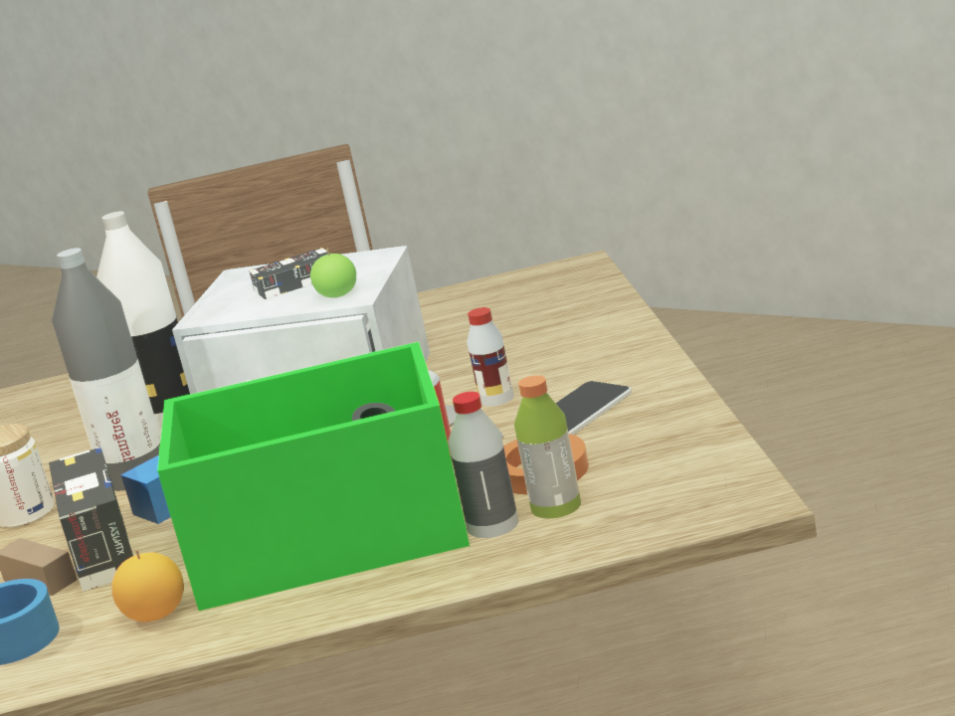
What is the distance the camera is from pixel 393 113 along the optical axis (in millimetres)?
4744

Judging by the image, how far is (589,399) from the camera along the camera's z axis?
2016mm

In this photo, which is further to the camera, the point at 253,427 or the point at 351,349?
the point at 351,349

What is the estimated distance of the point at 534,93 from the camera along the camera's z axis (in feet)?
14.48

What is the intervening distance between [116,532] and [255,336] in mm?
366

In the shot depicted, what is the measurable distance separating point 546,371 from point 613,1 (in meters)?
2.22

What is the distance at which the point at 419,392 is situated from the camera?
186.9 cm

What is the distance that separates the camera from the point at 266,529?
1693 mm

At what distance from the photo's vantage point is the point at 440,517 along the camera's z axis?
1.72 meters

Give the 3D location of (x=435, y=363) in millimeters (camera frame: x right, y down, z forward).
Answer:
(-60, 8, 2253)

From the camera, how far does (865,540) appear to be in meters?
3.10

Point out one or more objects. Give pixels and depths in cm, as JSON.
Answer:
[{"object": "block", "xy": [37, 564], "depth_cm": 180.7}]

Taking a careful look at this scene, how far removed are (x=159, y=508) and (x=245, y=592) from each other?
26.7cm

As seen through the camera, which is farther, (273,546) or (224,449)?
(224,449)

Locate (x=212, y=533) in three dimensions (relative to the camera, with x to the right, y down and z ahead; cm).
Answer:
(-28.0, 18.5, 168.6)

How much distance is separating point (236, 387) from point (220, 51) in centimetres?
342.2

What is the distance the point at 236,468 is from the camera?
1.66 metres

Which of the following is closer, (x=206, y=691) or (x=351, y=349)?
(x=351, y=349)
